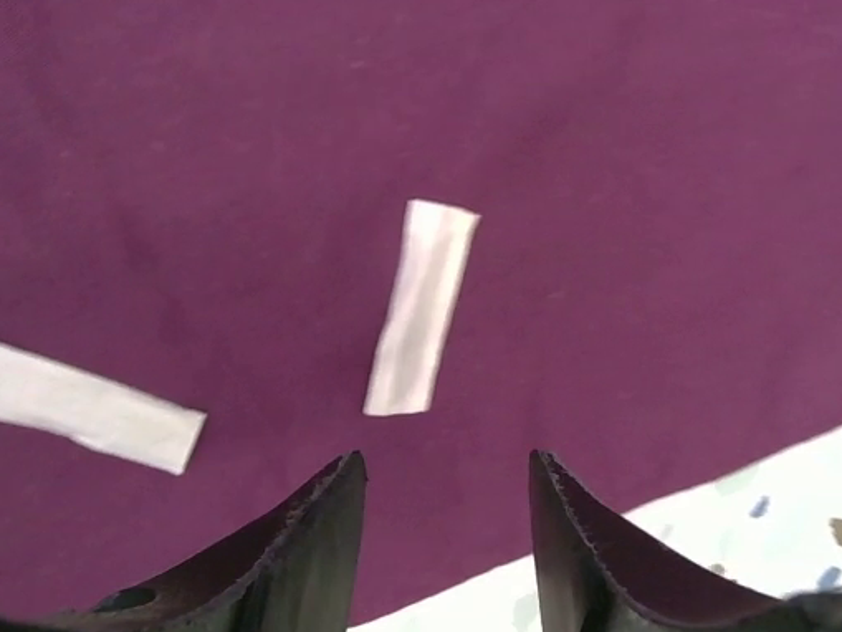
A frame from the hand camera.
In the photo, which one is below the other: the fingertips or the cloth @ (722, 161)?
The fingertips.
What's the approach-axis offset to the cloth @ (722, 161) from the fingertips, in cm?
Approx. 11.4 centimetres.
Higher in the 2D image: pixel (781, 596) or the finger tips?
The finger tips.
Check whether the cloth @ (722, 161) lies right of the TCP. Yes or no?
Yes.
